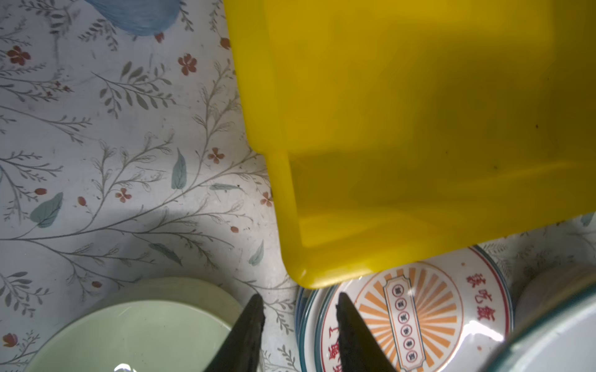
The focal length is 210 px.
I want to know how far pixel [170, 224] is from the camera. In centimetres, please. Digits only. 19.6
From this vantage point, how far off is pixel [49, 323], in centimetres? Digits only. 18.6
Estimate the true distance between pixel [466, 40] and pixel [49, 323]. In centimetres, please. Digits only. 47.9
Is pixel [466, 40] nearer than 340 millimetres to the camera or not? Yes.
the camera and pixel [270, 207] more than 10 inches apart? No.
